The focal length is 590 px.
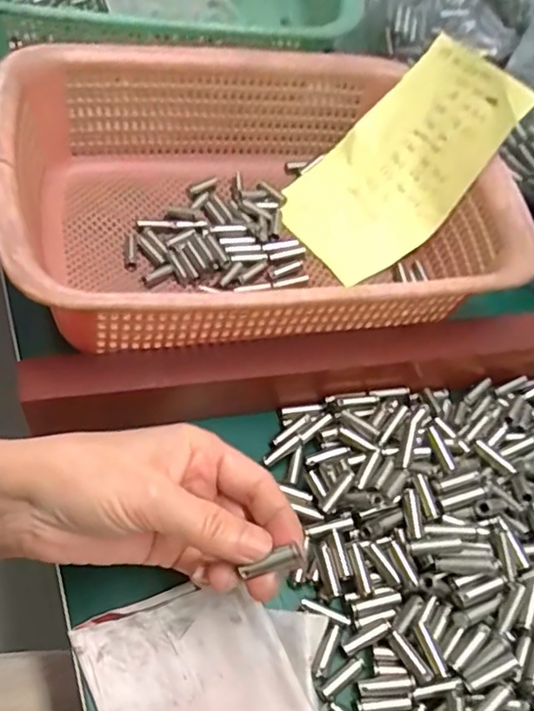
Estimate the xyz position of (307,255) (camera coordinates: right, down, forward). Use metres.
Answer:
(0.024, -0.063, 0.420)

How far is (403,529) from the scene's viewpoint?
29.6 centimetres

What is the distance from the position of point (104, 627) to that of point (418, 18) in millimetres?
473

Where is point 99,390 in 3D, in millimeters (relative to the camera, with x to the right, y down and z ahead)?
(-86, 19, 294)

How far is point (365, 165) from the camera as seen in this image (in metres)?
0.45

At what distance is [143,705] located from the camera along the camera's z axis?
0.24 meters

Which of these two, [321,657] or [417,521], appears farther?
[417,521]

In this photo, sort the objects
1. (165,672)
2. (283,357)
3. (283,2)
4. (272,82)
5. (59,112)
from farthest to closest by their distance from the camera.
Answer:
(283,2), (272,82), (59,112), (283,357), (165,672)

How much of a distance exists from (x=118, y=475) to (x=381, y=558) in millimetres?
144

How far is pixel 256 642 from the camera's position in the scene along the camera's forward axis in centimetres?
26.0

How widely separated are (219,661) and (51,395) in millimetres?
152

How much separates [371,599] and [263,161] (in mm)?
330

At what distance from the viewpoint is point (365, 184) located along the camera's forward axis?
0.45 meters

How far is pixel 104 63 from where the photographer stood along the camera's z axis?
0.40m

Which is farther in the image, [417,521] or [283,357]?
[283,357]

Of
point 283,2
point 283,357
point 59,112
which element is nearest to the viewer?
point 283,357

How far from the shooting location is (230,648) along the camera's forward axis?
0.844ft

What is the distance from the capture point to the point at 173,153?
453 mm

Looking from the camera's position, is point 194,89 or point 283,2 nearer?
point 194,89

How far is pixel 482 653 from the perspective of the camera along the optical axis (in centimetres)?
26.2

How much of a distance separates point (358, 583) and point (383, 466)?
0.213 feet

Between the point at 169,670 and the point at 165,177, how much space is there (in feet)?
1.11

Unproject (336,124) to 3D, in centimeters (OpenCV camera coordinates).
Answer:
(4.6, -16.3, 47.7)
